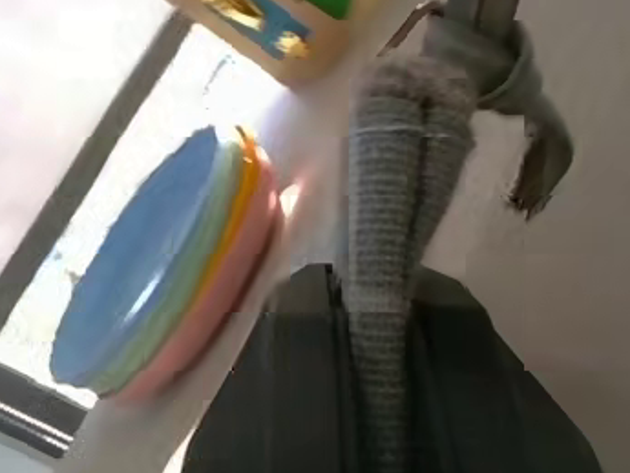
Range to pixel <386, 90>? It's about 7.5 cm away.
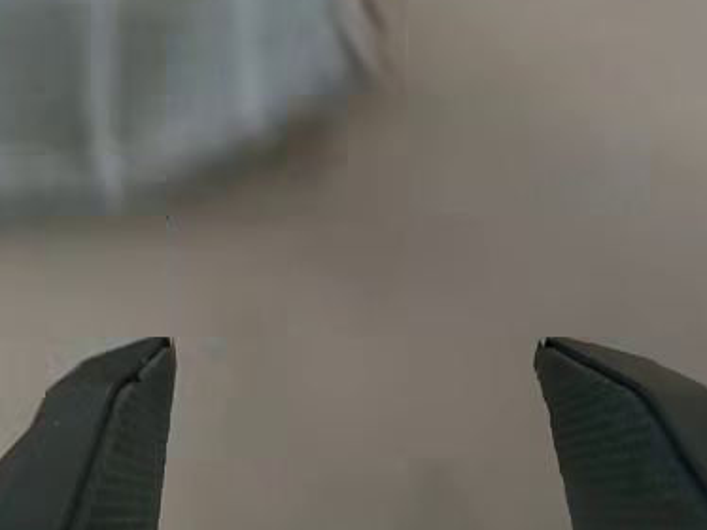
Range to pixel <585, 447>? It's about 8.6 cm away.
